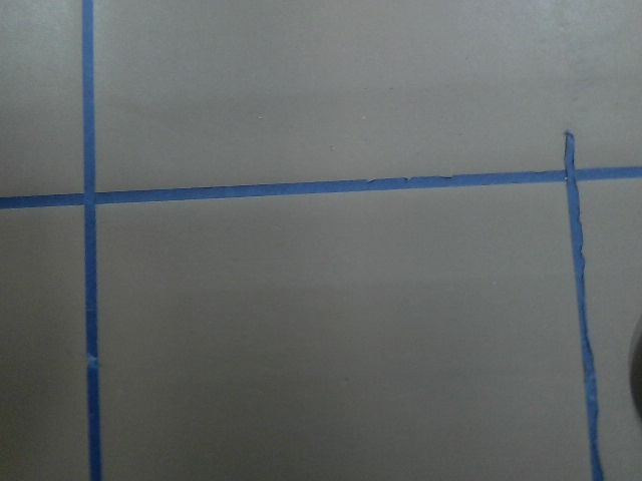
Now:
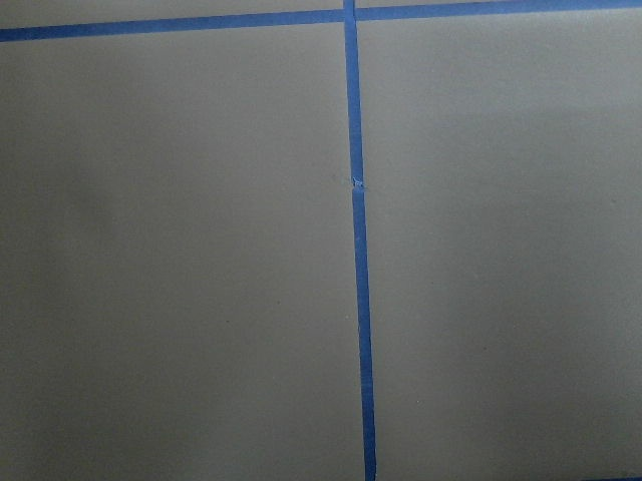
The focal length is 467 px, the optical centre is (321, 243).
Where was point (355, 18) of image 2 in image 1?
[95, 201]
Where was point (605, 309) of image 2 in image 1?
out of view
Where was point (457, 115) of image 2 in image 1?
[190, 293]
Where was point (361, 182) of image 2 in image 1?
[95, 358]
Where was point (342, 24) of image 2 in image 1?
[82, 207]
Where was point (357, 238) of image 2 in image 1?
[90, 414]
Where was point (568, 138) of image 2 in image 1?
[298, 316]
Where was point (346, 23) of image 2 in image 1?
[86, 206]
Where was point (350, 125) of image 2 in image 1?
[86, 302]
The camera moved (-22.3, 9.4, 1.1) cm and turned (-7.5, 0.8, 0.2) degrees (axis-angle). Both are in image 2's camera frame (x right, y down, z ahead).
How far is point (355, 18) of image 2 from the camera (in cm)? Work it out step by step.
Same point in image 1: (95, 201)
Lens distortion: small
With the camera's turn undone = (95, 201) rotated by (7.5, -0.8, -0.2) degrees = (82, 139)
Disparity in x = 82 - 355 = -273 px
Pixels from centre = 82 - 321 = -239 px
Depth = (focal length × move right - pixels from centre × move ahead) / disparity = (467 × (-22.3) - (-239) × 1.1) / (-273) = (-10414.1 - (-262.9)) / (-273) = -10151.2 / (-273) = 37.2 cm
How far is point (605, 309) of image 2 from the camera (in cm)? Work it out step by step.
Same point in image 1: out of view, so can't triangulate
Depth by eye ≈ 38.4 cm
